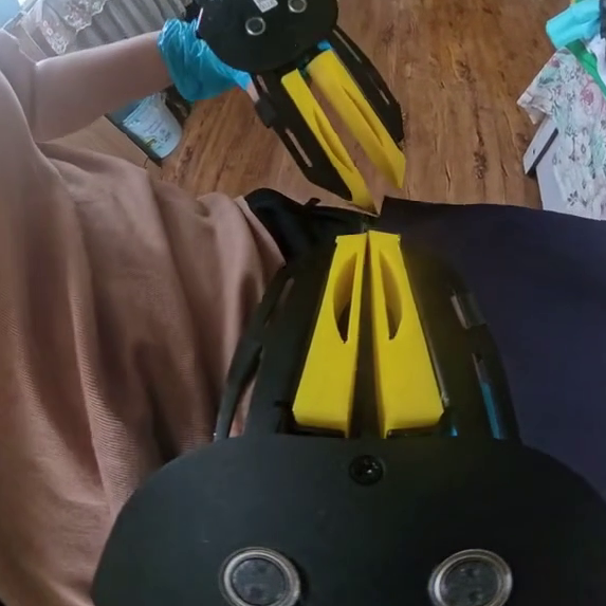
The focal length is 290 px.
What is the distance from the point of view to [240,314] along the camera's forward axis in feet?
0.661

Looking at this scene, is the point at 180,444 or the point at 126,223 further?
the point at 126,223

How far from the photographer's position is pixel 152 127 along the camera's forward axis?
1543 millimetres

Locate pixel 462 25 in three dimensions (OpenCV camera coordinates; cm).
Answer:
(106.1, -194.7, 124.8)

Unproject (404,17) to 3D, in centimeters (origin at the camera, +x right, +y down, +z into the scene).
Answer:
(65.4, -208.8, 140.0)

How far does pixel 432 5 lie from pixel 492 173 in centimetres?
173.2

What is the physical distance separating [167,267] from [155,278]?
0.012m

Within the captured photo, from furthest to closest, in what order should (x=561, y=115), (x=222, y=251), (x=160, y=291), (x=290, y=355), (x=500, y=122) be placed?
(x=500, y=122) → (x=561, y=115) → (x=222, y=251) → (x=160, y=291) → (x=290, y=355)

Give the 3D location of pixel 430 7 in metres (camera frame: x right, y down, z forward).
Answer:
(0.886, -2.255, 1.353)

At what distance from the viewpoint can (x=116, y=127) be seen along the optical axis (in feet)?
4.625

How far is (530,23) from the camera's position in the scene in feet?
3.538

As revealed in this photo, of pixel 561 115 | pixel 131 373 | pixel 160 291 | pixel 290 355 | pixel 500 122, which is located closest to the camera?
pixel 290 355

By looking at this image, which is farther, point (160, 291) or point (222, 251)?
point (222, 251)

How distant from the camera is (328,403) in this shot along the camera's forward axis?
68 mm

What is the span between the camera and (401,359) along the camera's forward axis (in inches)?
2.87

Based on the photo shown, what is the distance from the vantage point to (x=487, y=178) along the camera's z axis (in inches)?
43.03

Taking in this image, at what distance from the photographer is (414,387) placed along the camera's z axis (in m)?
0.067

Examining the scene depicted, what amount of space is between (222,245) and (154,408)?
0.139 m

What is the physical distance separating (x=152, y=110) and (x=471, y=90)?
1.929 meters

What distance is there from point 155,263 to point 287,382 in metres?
0.158

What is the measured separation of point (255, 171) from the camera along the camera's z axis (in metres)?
1.475

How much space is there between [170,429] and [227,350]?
0.060 metres

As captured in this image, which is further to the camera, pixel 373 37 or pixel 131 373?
pixel 373 37
